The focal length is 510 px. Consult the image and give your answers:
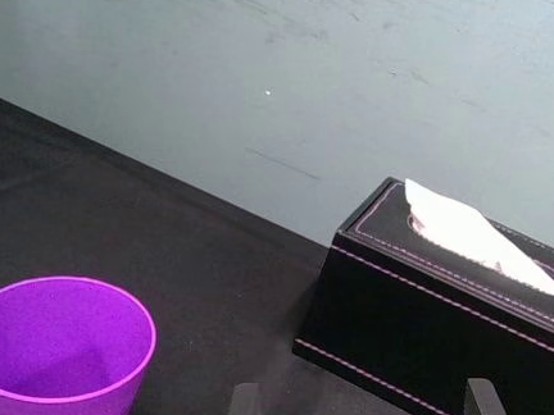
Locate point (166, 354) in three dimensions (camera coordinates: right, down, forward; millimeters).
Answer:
(-65, 88, 304)

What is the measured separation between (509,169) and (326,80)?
0.27 m

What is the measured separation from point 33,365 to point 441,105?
21.72 inches

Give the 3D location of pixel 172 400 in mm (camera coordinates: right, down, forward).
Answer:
(-56, 105, 275)

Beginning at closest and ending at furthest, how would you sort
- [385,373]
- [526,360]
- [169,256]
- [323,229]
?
[526,360] → [385,373] → [169,256] → [323,229]

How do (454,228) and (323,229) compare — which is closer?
(454,228)

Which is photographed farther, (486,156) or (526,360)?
(486,156)

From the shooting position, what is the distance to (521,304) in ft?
0.88

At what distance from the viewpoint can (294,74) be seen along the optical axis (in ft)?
2.31

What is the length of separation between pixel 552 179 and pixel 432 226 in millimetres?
382

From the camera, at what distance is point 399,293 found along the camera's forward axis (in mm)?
282

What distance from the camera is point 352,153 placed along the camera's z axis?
2.306ft

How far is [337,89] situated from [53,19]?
1.576 ft

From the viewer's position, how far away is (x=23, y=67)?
0.90 meters

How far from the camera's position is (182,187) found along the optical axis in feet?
1.62

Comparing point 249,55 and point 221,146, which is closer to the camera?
point 249,55

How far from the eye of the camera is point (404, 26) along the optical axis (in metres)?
0.62

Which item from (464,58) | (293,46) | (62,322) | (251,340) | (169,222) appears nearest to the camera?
(62,322)

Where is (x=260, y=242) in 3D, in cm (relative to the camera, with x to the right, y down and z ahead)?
(-1.3, 3.1, 44.4)

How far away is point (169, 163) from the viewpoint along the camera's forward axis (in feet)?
2.76

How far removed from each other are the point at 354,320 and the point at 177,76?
1.911 ft

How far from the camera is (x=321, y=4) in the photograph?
660mm

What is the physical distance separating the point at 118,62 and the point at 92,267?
544 millimetres
